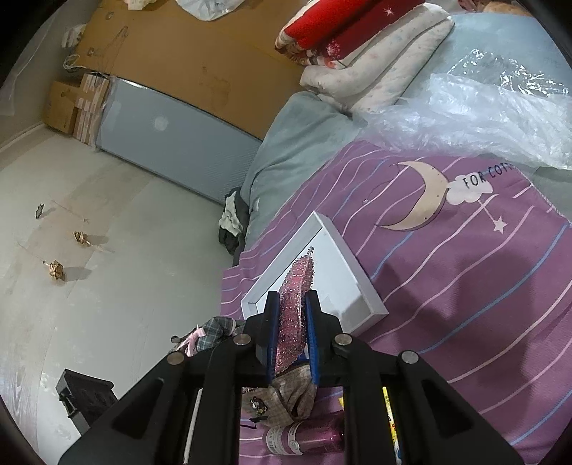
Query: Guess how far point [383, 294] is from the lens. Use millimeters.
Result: approximately 248 mm
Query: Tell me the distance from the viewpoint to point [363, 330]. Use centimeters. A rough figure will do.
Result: approximately 24 cm
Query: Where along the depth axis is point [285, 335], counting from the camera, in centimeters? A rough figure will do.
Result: approximately 10 cm
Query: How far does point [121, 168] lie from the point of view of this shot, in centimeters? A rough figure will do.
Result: approximately 87 cm
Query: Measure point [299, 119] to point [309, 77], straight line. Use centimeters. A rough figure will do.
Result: approximately 17 cm
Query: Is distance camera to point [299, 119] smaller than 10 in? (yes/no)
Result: no
